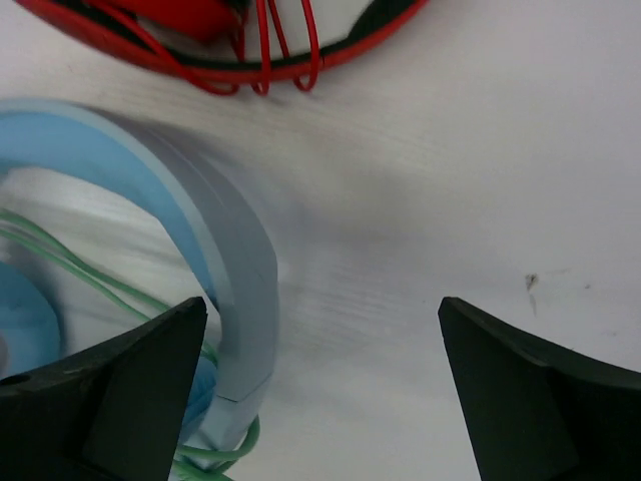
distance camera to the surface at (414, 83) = 7.4 inches
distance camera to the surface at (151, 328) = 4.3 inches
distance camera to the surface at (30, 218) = 8.2 inches
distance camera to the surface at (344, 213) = 8.0 inches
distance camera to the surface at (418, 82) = 7.4 inches
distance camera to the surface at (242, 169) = 7.9 inches
